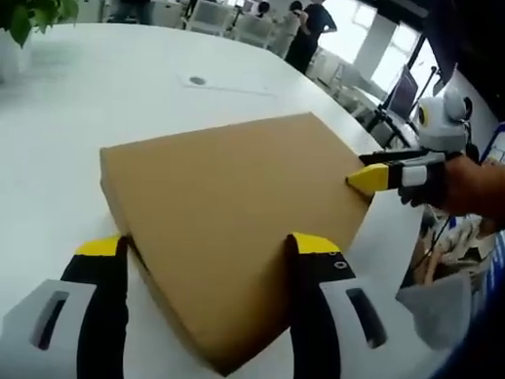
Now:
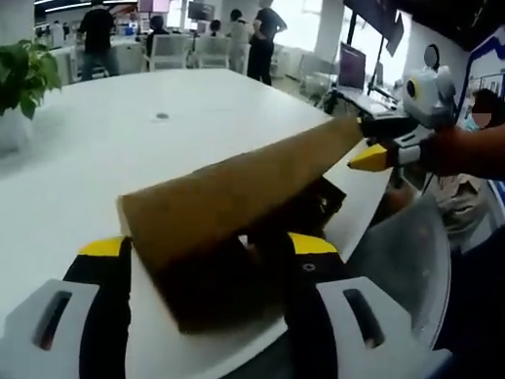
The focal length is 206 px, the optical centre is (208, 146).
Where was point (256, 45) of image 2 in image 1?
[300, 39]
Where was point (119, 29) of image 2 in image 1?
out of view
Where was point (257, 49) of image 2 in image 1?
[300, 43]
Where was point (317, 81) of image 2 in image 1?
[351, 95]
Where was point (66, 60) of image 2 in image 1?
[100, 3]
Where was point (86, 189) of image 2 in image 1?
[64, 163]
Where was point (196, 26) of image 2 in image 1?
[242, 4]
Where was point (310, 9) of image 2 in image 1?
[360, 21]
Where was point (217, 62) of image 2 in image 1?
[255, 43]
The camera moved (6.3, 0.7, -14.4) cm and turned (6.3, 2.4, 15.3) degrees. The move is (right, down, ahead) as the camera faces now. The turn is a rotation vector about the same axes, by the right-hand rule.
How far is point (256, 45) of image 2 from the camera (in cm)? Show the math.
In image 1: (300, 39)
Lens distortion: too large to triangulate
Depth by eye ≈ 259.5 cm
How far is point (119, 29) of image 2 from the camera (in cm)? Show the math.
In image 1: out of view, so can't triangulate
Depth by eye ≈ 464.4 cm
